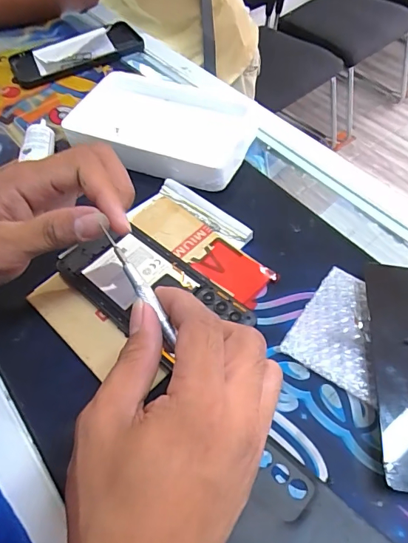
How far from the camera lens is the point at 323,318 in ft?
1.111

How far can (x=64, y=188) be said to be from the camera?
0.887ft

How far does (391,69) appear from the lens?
190.4cm

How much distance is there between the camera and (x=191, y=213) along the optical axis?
417 millimetres

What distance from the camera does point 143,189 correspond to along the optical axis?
45.2cm

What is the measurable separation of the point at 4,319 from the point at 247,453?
0.843 ft

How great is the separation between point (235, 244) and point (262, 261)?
29 mm

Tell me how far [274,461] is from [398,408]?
8.9 centimetres

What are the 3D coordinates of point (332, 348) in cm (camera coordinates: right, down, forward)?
(9.6, 5.7, 32.2)

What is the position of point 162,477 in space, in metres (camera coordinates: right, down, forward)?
(-0.016, 0.082, 0.174)

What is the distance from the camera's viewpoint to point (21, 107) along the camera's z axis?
53.6cm

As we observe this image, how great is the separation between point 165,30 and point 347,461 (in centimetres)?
74.4

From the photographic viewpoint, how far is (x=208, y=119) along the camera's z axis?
50.0 centimetres

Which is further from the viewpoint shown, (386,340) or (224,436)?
(386,340)

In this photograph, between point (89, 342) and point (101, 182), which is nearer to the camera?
point (101, 182)

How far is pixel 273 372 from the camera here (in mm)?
237

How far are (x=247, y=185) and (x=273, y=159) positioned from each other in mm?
72

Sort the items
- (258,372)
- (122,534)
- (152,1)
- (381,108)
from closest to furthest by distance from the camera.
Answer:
(122,534)
(258,372)
(152,1)
(381,108)

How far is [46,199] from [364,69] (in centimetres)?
211.0

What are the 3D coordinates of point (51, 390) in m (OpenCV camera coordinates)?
(-0.112, 0.088, 0.325)

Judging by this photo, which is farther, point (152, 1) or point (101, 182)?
point (152, 1)

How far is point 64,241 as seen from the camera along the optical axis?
0.268 meters

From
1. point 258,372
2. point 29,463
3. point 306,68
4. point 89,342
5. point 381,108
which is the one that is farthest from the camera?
point 381,108
